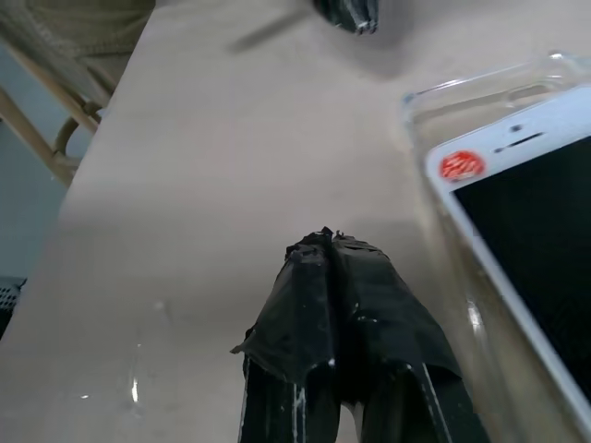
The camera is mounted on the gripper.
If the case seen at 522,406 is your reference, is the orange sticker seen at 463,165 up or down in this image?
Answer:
up
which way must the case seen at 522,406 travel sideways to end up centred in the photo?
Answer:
left
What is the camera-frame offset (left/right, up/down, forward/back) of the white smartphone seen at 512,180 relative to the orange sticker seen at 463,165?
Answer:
11 mm to the right, then 5 mm down, then 7 mm back
